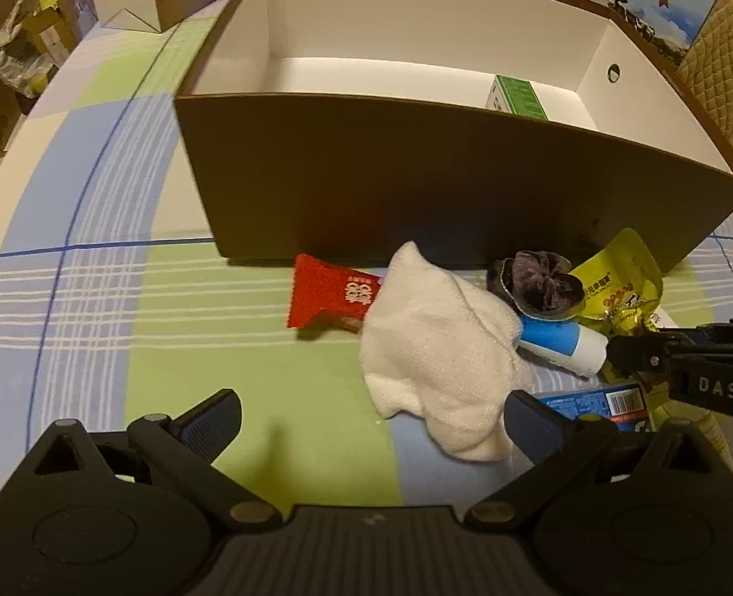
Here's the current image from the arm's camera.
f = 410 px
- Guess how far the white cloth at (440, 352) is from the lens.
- 17.4 centimetres
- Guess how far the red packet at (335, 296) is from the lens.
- 21.6 centimetres
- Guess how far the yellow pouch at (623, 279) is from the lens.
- 20.4 centimetres
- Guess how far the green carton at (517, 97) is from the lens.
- 26.6 centimetres
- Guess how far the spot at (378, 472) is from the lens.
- 19.6 centimetres
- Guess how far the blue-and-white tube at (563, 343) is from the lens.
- 21.3 centimetres
